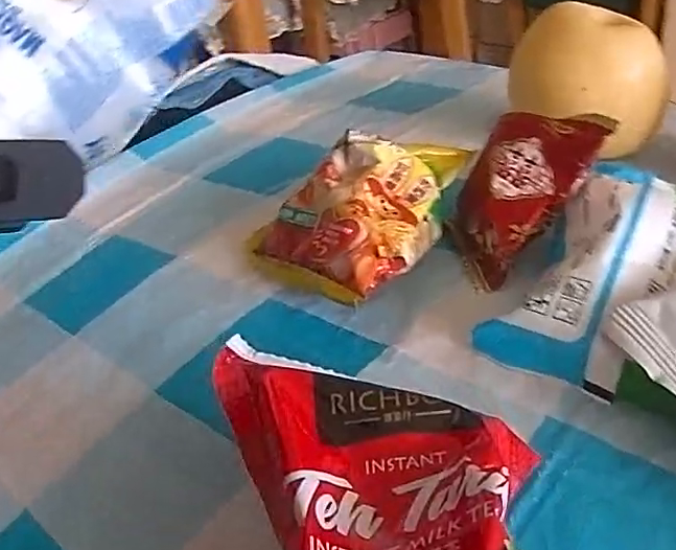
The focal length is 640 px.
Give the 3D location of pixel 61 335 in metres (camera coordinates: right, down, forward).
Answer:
(-0.113, 0.019, 0.244)

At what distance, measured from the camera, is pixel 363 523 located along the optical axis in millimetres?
110

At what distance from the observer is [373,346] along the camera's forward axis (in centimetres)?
20.7

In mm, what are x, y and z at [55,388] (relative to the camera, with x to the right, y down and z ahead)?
(-104, 36, 216)

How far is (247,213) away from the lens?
29.6 cm

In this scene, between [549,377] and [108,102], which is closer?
[108,102]

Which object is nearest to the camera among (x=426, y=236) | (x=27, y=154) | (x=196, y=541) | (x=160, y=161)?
(x=27, y=154)

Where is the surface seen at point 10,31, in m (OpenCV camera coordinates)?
(-0.078, -0.062, 0.132)

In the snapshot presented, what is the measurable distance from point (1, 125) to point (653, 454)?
18.7 cm

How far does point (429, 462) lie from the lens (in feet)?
0.385

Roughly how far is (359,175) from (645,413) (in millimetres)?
120

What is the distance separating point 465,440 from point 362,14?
1.764 m

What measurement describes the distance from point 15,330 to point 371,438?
198mm

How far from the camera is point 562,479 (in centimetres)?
15.3

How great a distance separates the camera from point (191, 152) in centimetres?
37.5

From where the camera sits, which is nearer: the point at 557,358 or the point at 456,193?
the point at 557,358

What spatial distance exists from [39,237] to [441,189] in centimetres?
21.9

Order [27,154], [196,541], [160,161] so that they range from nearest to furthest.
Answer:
[27,154] → [196,541] → [160,161]

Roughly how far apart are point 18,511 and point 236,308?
0.106m

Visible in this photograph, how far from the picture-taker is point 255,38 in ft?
4.714

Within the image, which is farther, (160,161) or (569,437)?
(160,161)

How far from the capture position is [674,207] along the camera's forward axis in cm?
20.1

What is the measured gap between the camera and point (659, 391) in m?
0.160
